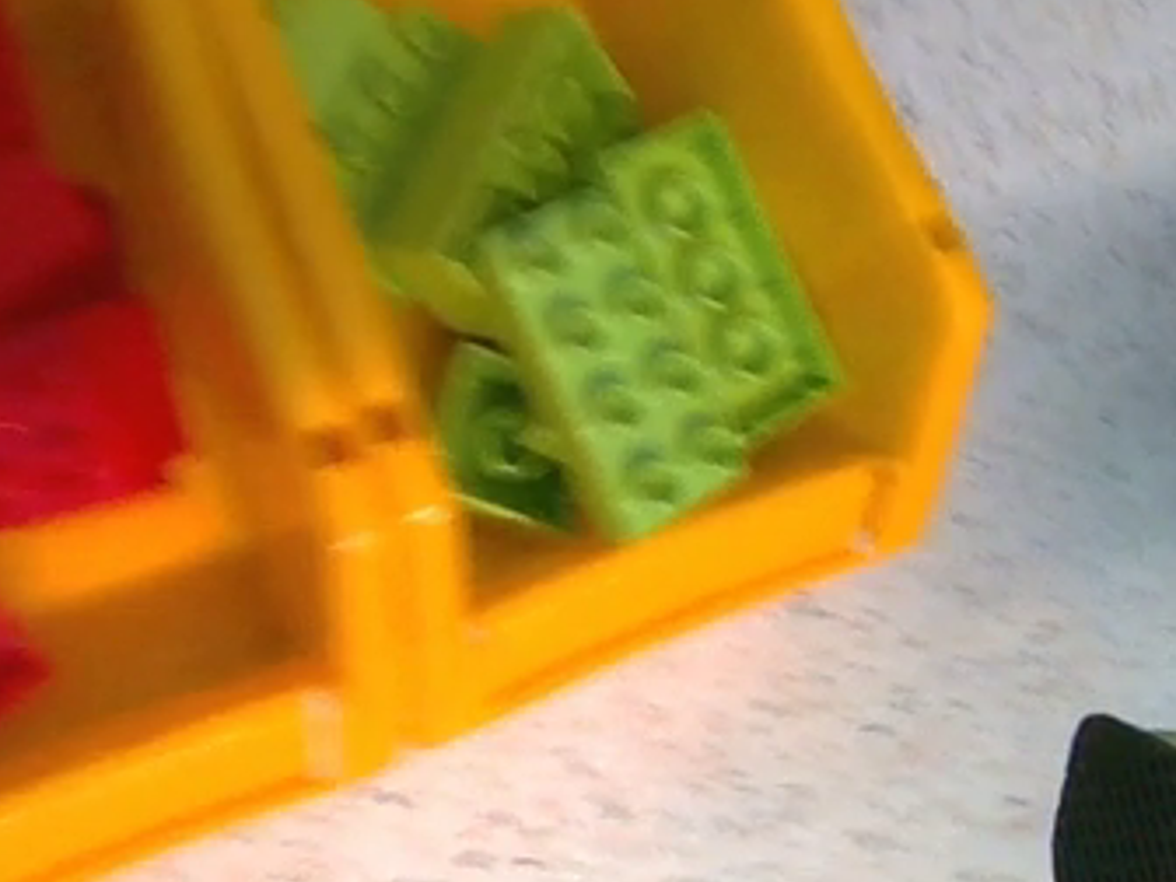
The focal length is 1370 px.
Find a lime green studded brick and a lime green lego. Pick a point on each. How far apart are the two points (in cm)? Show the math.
Lime green studded brick: at (677, 180), depth ≈ 27.9 cm
Lime green lego: at (544, 99), depth ≈ 27.9 cm
Difference across the image ≈ 3.2 cm
Depth difference = 27.9 − 27.9 = 0.0 cm
Straight-line distance = √(difference across the image² + depth difference²) = √(3.2² + 0.0²) = 3.2 cm
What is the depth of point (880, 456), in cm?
27.4
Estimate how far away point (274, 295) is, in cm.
22.0
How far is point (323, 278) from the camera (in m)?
0.222
